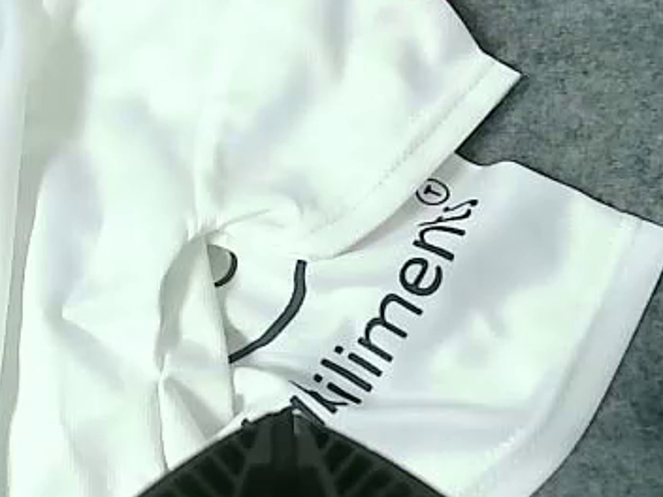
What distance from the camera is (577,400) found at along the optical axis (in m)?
0.254

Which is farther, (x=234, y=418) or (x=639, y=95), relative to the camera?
(x=639, y=95)

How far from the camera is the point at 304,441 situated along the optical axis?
0.122 metres

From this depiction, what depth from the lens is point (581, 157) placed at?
28.5cm

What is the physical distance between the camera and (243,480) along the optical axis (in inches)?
4.40

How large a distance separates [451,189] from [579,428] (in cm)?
8.7

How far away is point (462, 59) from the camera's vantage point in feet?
0.975

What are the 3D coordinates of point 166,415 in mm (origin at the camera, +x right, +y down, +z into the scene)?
(-48, 48, 245)

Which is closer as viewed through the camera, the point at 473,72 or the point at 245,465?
the point at 245,465

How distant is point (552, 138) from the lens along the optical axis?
29.1 cm

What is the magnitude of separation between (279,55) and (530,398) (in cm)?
13.6

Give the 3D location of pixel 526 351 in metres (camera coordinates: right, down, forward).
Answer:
(0.060, 0.032, 0.259)

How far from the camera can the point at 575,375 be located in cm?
25.6

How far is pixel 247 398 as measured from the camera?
26.0cm

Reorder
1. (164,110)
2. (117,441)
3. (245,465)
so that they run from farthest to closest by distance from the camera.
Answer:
(164,110), (117,441), (245,465)

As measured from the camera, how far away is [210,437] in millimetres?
249

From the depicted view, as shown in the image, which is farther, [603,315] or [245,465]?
[603,315]

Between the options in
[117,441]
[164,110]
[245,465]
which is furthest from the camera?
[164,110]

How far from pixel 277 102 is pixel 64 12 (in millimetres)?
90

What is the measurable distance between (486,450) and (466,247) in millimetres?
62

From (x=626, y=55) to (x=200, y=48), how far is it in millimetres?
145

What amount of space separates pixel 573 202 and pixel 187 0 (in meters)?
0.145

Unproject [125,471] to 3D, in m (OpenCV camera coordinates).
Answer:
(-0.059, 0.064, 0.243)
